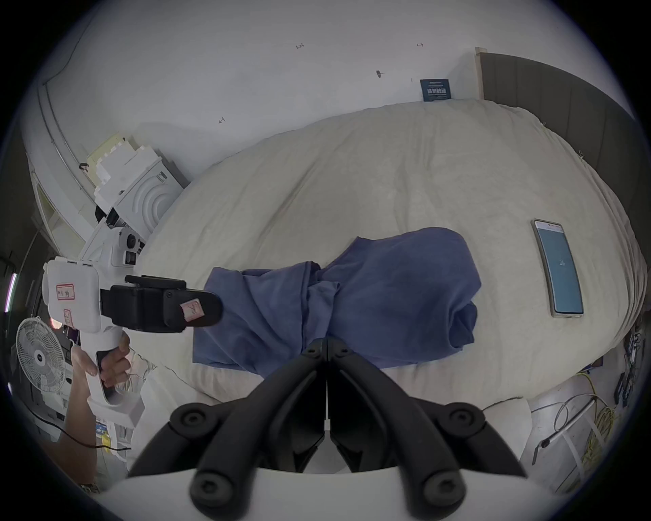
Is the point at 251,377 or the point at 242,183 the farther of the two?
the point at 242,183

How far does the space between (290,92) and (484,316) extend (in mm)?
1237

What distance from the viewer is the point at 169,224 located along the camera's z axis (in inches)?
29.00

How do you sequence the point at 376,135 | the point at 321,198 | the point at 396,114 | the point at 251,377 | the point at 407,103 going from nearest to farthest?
the point at 251,377
the point at 321,198
the point at 376,135
the point at 396,114
the point at 407,103

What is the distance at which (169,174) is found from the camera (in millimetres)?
1074

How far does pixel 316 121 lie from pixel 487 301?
1171 millimetres

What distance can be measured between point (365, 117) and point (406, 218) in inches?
25.75

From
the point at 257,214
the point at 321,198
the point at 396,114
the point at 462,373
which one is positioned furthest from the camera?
the point at 396,114

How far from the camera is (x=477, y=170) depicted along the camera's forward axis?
0.913 ft

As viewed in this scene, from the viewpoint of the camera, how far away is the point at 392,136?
17.65 inches

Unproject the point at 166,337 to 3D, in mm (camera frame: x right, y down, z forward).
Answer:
(-371, 179, 325)

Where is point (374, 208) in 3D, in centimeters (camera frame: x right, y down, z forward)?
(8.4, -8.9, 31.1)

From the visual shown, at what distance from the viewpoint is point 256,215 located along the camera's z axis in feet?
1.376

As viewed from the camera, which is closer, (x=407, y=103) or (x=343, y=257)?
(x=343, y=257)

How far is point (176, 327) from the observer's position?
0.134 meters

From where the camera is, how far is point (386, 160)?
15.06 inches

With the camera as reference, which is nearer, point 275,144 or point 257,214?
point 257,214

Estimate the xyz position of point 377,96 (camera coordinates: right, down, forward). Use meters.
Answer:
(0.285, -0.893, 0.770)

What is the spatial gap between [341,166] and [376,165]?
0.288 feet

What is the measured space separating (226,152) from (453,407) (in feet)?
5.014

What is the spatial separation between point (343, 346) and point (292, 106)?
3.996 feet

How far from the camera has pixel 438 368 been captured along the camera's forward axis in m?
0.159

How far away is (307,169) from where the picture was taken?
469 millimetres
